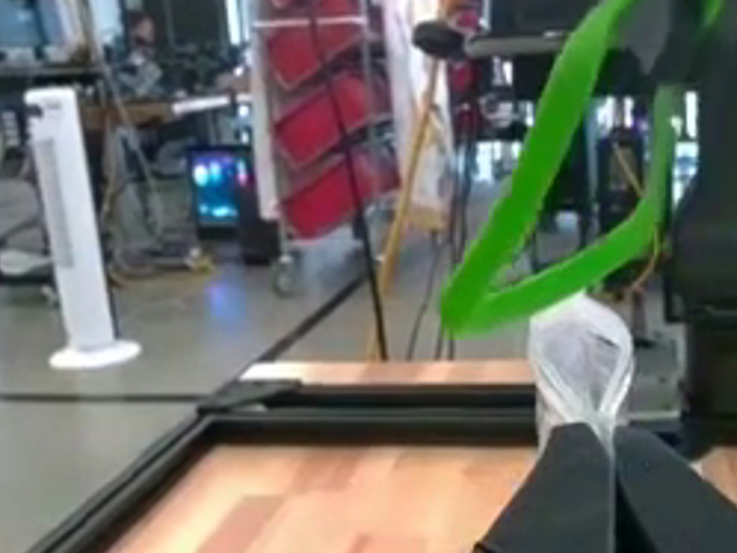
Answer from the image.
Estimate the distance from the camera to the point at [75, 382].
Answer:
3.20 m.
How far does the point at [128, 202] lie from the point of view of this shot?
Answer:
4.48 m.
Depth estimate for the point at [534, 16], please.
Answer:
1.01 m.
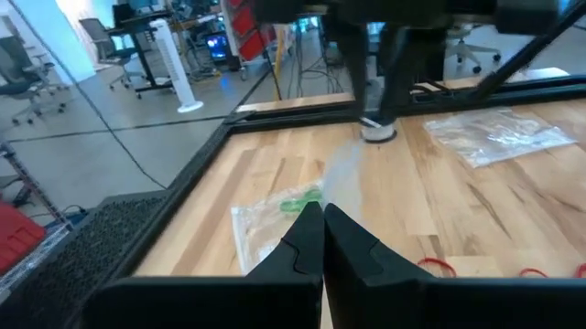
Estimate the distance from the camera to the point at [143, 105].
Answer:
3.80 m.
How far does the point at [540, 21] lie from the point of view of this shot?
Answer:
0.17 m.
Depth estimate for the point at [266, 133], please.
Answer:
0.64 m.
